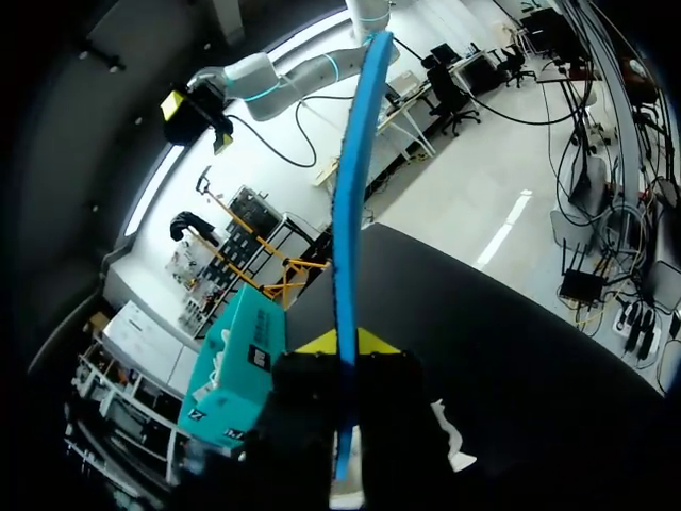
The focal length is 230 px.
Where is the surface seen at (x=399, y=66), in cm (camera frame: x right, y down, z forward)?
(91.5, -309.9, 274.0)

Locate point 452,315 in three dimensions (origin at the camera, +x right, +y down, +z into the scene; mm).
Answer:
(146, 88, 270)

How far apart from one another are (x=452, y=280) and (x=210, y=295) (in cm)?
343.4

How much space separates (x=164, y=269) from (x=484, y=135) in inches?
193.09

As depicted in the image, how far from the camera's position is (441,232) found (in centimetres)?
161.3

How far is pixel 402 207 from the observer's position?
234.5 cm

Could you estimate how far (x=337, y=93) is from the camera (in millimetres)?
2653

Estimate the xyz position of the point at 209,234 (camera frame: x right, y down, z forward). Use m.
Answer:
(-1.614, -0.191, 2.307)

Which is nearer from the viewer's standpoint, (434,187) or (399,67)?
(434,187)

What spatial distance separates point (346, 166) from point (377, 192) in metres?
3.319

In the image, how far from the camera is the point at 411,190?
246.7 cm

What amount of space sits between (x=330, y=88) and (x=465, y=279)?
10.926 ft

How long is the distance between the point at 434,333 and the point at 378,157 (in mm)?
3365

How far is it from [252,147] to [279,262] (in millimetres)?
1707

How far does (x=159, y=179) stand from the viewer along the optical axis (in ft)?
7.395

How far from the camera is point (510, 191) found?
127.4 centimetres

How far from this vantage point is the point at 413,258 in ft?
1.377

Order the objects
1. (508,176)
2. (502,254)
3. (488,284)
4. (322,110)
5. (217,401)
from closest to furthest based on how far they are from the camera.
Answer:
(488,284)
(217,401)
(502,254)
(508,176)
(322,110)

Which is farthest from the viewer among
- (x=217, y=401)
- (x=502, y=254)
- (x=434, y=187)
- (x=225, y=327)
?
(x=434, y=187)

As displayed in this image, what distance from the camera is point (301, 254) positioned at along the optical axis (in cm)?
334.6

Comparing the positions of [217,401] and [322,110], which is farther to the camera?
[322,110]

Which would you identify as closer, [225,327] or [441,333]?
[441,333]

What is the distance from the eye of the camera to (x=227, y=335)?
594 mm
